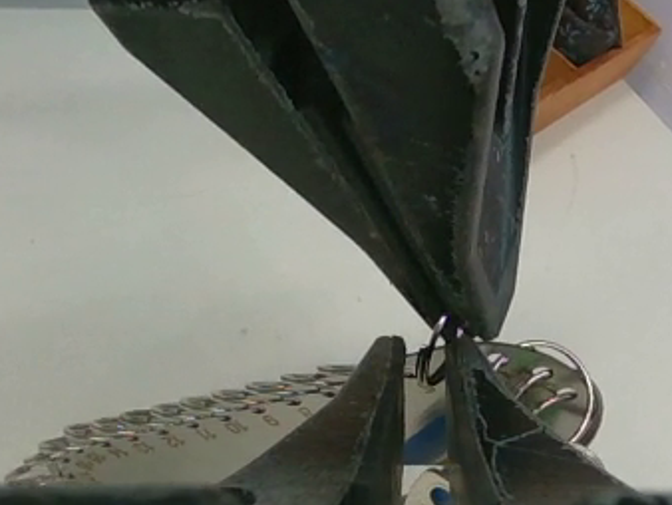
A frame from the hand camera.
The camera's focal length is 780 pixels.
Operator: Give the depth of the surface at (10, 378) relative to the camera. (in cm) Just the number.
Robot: 25.5
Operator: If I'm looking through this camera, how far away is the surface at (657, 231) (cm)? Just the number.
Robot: 47.6
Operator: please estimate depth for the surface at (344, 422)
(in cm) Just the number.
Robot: 9.9
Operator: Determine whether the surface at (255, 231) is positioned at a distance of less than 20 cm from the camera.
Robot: No
